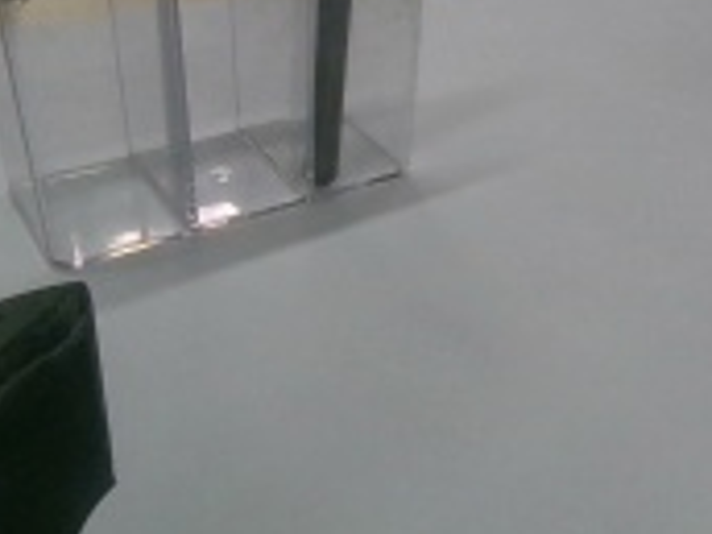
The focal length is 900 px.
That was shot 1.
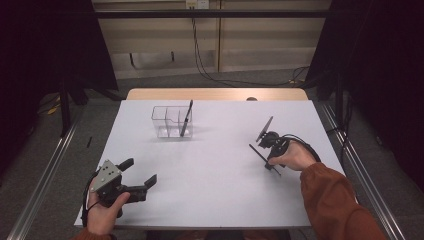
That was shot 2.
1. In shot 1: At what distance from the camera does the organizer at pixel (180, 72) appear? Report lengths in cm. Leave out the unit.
25.6
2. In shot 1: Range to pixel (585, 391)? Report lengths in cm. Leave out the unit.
23.8
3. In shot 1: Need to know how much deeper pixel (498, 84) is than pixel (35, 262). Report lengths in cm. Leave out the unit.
11.3
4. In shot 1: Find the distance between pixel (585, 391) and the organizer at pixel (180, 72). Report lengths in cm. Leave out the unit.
14.2
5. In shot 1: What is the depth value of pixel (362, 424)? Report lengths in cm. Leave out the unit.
22.7
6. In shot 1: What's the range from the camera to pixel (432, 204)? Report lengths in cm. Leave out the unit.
31.0
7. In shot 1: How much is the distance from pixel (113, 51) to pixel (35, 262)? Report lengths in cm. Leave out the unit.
7.2
